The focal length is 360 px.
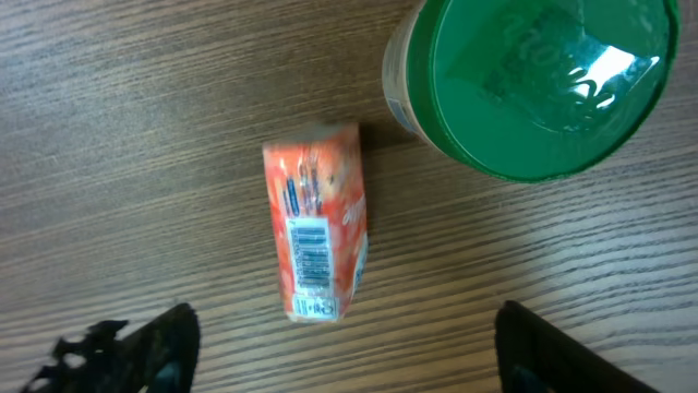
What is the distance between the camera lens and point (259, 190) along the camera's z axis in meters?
0.186

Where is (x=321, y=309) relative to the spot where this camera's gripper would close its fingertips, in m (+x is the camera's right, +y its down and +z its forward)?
(-0.011, 0.012, 0.048)

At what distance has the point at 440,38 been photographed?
0.088 metres

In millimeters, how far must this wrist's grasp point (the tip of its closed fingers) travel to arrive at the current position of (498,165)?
61

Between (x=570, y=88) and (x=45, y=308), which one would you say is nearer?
(x=570, y=88)

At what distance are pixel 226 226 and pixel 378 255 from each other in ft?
0.281

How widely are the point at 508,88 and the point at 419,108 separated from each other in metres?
0.024

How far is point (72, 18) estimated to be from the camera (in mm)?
159

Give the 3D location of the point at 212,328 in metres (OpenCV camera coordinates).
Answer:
(-0.082, 0.078, 0.210)

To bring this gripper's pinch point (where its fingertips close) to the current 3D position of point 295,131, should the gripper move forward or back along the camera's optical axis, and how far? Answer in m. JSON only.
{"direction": "forward", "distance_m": 0.082}

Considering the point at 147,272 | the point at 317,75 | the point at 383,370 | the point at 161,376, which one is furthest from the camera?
the point at 383,370

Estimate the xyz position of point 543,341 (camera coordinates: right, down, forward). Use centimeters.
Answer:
(4.1, 3.1, 7.5)

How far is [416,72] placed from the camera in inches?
3.92

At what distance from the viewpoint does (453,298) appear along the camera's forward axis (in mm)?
211

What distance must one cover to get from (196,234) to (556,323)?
22.3cm

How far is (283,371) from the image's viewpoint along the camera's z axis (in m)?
0.221

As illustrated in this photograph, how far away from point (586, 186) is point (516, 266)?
0.192 ft

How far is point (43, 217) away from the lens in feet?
0.607

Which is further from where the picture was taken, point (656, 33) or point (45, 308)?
point (45, 308)

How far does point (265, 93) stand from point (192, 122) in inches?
1.55

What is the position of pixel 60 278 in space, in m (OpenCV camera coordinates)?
(-0.162, 0.045, 0.196)

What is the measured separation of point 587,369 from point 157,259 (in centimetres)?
19.9

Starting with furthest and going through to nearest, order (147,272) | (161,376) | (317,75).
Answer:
(147,272) → (317,75) → (161,376)

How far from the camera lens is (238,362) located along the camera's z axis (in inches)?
8.57

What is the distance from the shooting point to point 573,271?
20.9 centimetres

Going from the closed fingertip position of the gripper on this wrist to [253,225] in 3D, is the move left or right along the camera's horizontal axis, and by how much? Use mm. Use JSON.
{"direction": "left", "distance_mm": 51}

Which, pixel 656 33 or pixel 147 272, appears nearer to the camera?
pixel 656 33
